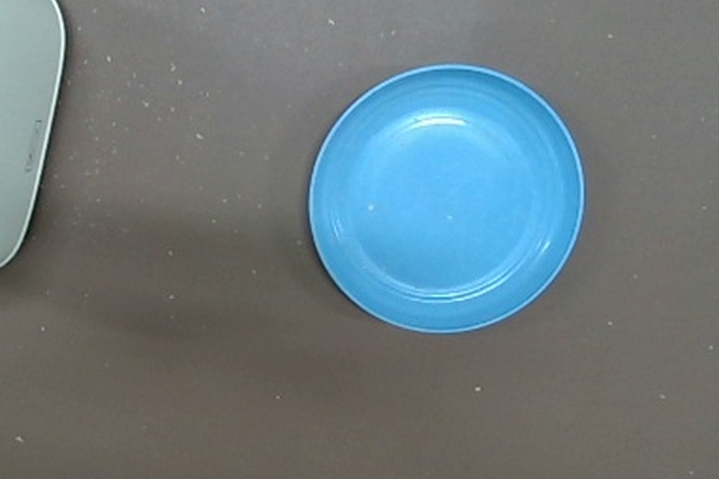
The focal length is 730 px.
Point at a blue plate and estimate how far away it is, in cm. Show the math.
Pixel: (447, 179)
Endpoints: (310, 199), (582, 199)
Size in pixels = 582 - 310 = 272 px
Actual size ~ 19.6 cm
Distance = focal length * actual size / size in pixels = 730 * 19.6 / 272 = 52.6 cm
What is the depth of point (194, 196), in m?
0.558
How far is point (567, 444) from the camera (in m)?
0.586
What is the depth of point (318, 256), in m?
0.563
